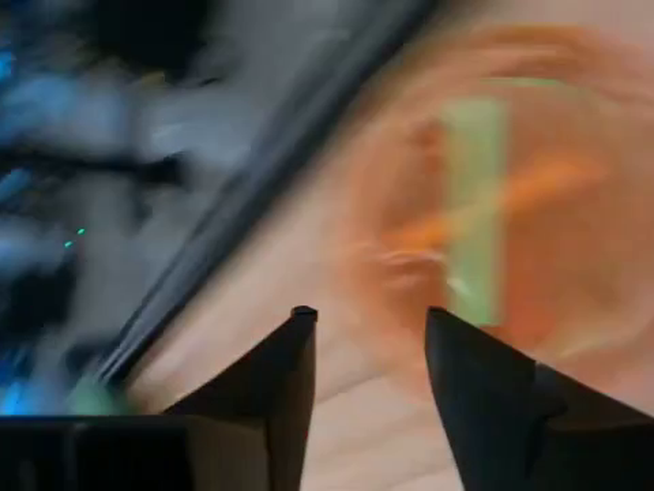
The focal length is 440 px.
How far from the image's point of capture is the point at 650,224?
0.149m

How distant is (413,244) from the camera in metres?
0.227

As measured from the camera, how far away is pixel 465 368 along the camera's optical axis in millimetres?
81

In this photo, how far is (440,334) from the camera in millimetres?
93

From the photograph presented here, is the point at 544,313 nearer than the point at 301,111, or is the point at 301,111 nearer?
the point at 544,313

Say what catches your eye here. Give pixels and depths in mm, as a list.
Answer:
- translucent yellow-green plate (481, 205): 199 mm

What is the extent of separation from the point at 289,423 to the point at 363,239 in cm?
19.2

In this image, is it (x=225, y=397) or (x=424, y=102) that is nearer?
(x=225, y=397)

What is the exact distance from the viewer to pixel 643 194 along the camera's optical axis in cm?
15.0

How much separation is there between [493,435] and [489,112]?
16.2 cm

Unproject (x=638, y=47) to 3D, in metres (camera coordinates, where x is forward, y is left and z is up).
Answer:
(0.153, -0.110, 0.070)

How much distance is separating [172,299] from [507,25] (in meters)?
0.380

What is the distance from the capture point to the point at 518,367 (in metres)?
0.074

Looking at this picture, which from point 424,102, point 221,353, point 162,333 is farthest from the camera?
point 162,333

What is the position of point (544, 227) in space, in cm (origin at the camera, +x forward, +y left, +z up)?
(17.6, -8.8, 0.7)

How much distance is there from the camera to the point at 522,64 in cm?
18.5

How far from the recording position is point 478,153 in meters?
0.201

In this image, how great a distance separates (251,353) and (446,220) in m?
0.155
